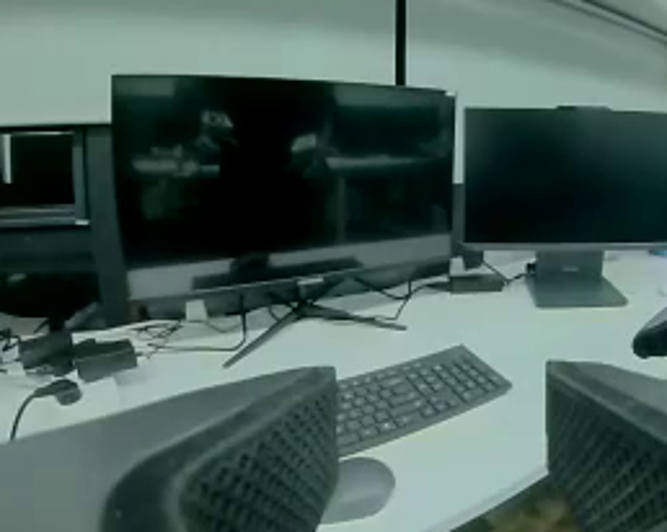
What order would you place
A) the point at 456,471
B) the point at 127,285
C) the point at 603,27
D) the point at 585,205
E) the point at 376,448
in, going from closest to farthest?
the point at 456,471 → the point at 376,448 → the point at 127,285 → the point at 585,205 → the point at 603,27

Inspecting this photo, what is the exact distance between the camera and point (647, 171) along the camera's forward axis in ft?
2.160

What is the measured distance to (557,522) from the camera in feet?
3.286

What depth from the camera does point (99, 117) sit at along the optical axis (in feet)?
3.108

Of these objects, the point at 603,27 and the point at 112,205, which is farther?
the point at 603,27

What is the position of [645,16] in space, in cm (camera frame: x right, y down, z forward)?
(147.3, -118.4, 123.0)

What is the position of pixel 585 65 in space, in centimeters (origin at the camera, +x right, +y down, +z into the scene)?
(106.6, -85.0, 129.2)

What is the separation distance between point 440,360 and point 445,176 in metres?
0.373

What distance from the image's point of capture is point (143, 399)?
592mm

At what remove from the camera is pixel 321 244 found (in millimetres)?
730

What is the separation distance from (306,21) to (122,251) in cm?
79.9

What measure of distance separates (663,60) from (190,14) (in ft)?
7.513

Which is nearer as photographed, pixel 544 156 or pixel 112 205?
pixel 544 156

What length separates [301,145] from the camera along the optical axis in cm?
66.3

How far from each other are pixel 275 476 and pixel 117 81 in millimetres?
637

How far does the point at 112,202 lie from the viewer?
101.1cm

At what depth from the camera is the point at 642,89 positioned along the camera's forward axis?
1.424m

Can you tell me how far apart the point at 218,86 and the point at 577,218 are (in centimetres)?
76.2

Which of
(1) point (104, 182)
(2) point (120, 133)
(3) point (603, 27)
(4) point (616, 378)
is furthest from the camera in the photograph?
(3) point (603, 27)

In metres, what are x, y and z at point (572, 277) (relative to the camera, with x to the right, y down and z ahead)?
(0.570, 0.050, 0.839)

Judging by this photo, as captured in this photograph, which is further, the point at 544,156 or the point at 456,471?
the point at 544,156

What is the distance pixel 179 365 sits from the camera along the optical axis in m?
0.685
